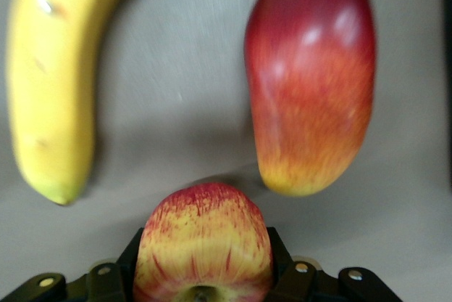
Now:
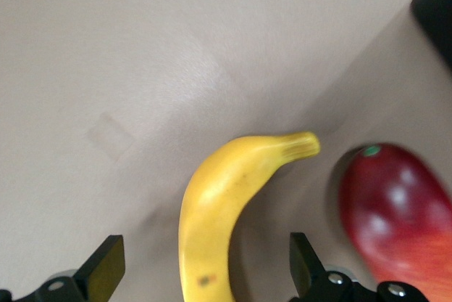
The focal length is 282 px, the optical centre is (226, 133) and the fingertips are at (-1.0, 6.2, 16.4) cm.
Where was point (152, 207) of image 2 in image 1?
out of view
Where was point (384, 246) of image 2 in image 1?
[273, 41]
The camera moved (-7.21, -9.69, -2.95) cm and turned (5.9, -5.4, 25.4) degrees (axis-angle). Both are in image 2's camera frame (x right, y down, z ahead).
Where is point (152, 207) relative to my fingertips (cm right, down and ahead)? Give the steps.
In image 1: out of view, so can't triangulate
Depth by eye ≈ 20.1 cm
Right of the camera = (x - centre x) × depth / focal length = (152 - 226) × 20.1 / 282 = -5.3 cm
Down from the camera = (y - centre y) × depth / focal length = (207 - 133) × 20.1 / 282 = 5.3 cm
Offset = (right, down, depth) - fingertips = (-5.3, 5.3, 20.1) - (-1.0, 6.2, 16.4) = (-4.3, -0.9, 3.7) cm
Between the fingers? no
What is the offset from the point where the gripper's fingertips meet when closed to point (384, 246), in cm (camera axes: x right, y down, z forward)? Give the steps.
In image 1: (273, 41)
Lens distortion: small
Corrected for the turn = (273, 41) rotated by (-5.9, 5.4, -25.4) degrees = (261, 54)
Disparity in y = 54 - 246 = -192 px
Pixels from centre = 54 - 133 = -79 px
Depth = (focal length × move down - pixels from centre × move ahead) / disparity = (282 × (-9.69) - (-79) × (-2.95)) / (-192) = (-2732.58 - 233.05) / (-192) = -2965.63 / (-192) = 15.4 cm
Right of the camera ≈ 8.8 cm
Down from the camera ≈ 6.2 cm
Offset = (right, down, depth) - fingertips = (8.8, 6.2, 15.4) - (-1.0, 6.2, 16.4) = (9.8, 0.0, -1.0) cm
Between the fingers? no
